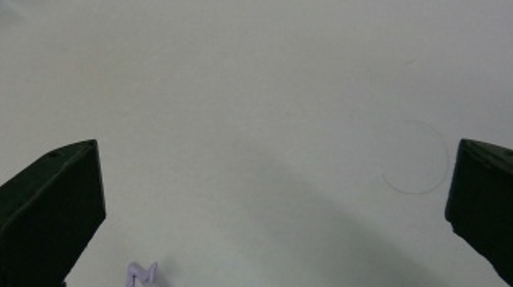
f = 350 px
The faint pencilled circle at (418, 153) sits 15.6 centimeters from the camera.
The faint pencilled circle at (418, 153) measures 2.5 centimeters across.
